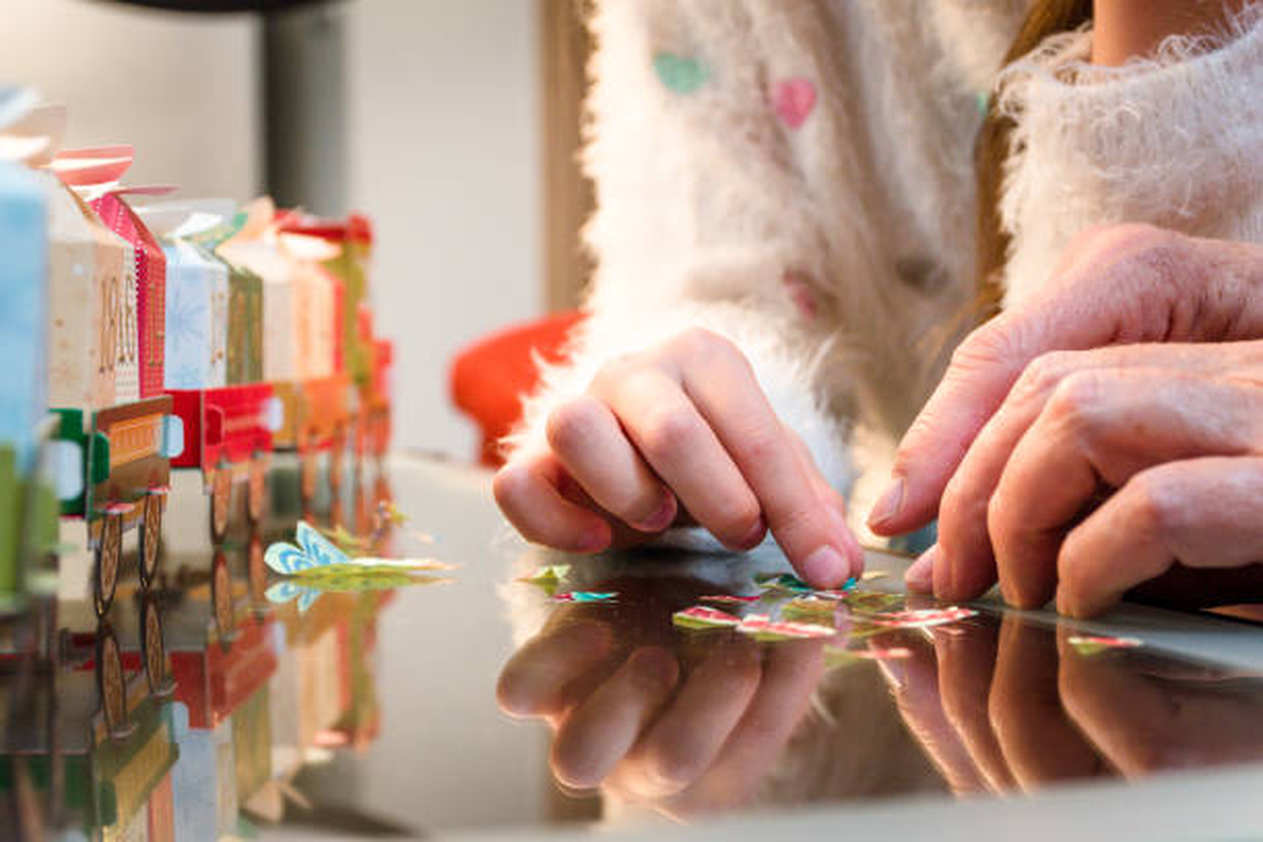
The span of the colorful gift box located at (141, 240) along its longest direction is 8.4cm.
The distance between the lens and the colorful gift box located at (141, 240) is 67.3cm.
